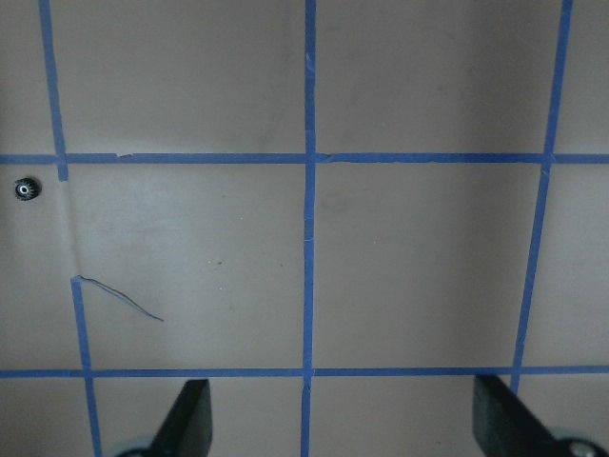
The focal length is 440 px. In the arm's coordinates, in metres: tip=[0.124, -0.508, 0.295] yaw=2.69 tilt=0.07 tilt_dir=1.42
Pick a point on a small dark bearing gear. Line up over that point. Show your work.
Small dark bearing gear: at (26, 188)
Spot straight below the gripper: (313, 235)
Error right in the picture ≈ -0.283 m
Error up in the picture ≈ 0.058 m
Picture right, in the arm's axes = (cos(yaw), sin(yaw)) = (cos(2.69), sin(2.69)) = (-0.900, 0.436)
Picture up, in the arm's axes = (-sin(yaw), cos(yaw)) = (-0.436, -0.900)
Move = error right · picture right + error up · picture up = -0.283 · (-0.900, 0.436) + 0.058 · (-0.436, -0.900) = (0.229, -0.176) m
New position = tip + move = (0.124, -0.508) + (0.229, -0.176) = (0.353, -0.684) m
Length of the move = √(0.229² + (-0.176)²) = 0.289 m
Lined up before moving (within 0.02 m)? 0.289 ≥ 0.02, so no
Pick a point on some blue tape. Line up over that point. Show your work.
Blue tape: at (55, 114)
Spot straight below the gripper: (313, 235)
Error right in the picture ≈ -0.246 m
Error up in the picture ≈ 0.127 m
Picture right, in the arm's axes = (cos(yaw), sin(yaw)) = (cos(2.69), sin(2.69)) = (-0.900, 0.436)
Picture up, in the arm's axes = (-sin(yaw), cos(yaw)) = (-0.436, -0.900)
Move = error right · picture right + error up · picture up = -0.246 · (-0.900, 0.436) + 0.127 · (-0.436, -0.900) = (0.166, -0.222) m
New position = tip + move = (0.124, -0.508) + (0.166, -0.222) = (0.290, -0.730) m
Length of the move = √(0.166² + (-0.222)²) = 0.277 m
Lined up before moving (within 0.02 m)? 0.277 ≥ 0.02, so no
